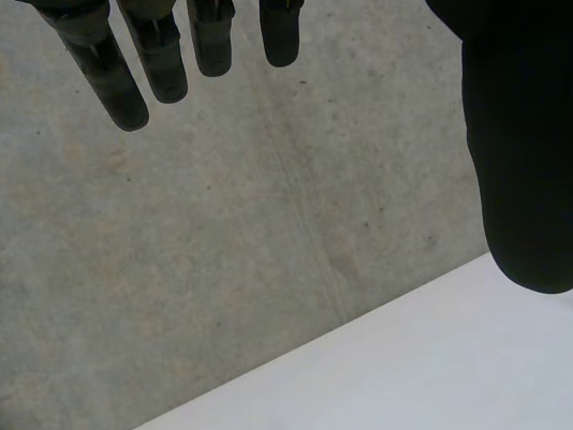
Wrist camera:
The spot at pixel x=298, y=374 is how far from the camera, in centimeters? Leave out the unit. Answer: 65.1
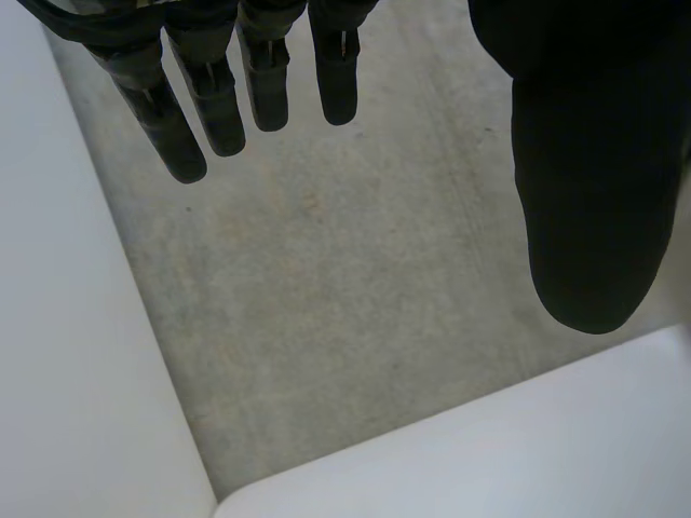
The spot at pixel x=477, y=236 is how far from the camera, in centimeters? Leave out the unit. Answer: 71.9
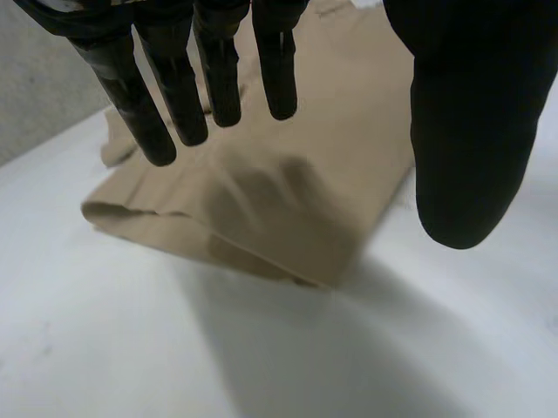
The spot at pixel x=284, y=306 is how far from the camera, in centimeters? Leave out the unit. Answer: 17.7
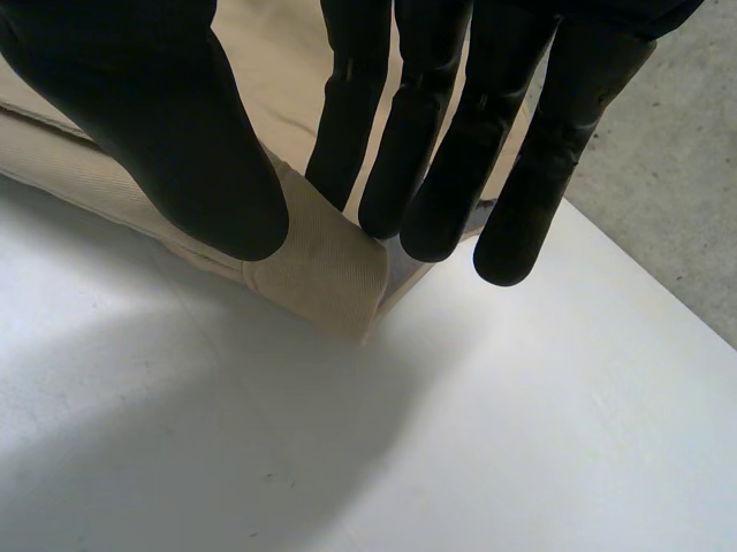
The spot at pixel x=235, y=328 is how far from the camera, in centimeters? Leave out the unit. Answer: 23.5
